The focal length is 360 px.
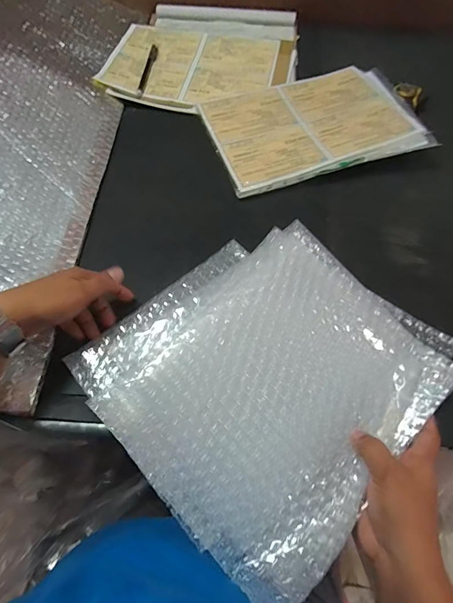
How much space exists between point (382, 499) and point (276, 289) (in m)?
0.19

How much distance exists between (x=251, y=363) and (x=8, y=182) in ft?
1.34

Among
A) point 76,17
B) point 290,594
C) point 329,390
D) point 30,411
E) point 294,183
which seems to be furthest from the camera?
point 76,17

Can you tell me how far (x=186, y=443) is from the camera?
1.000 feet

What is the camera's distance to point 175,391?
0.32 metres

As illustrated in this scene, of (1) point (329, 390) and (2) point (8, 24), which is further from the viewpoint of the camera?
(2) point (8, 24)

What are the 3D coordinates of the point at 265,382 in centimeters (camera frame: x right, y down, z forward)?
(3.5, 7.3, 32.6)

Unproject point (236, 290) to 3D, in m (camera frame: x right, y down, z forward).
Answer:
(0.010, -0.010, 0.349)

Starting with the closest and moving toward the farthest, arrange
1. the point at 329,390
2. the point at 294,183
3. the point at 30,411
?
1. the point at 329,390
2. the point at 30,411
3. the point at 294,183

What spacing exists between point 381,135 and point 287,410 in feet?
1.48

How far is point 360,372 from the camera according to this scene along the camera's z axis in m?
0.34

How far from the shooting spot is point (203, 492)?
0.984 ft

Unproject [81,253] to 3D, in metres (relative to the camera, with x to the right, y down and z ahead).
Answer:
(-0.190, -0.063, 0.476)

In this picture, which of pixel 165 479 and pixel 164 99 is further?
pixel 164 99

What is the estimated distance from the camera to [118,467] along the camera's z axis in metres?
0.49

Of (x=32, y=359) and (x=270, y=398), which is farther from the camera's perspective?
(x=32, y=359)

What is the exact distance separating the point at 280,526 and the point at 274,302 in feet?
0.63

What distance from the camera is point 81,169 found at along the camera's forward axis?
0.53 m

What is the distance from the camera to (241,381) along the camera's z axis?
32.4 centimetres

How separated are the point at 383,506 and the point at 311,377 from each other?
4.44 inches

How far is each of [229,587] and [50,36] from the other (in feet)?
2.69

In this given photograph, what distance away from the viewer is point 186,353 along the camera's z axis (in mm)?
326

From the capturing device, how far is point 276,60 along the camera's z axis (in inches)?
26.10
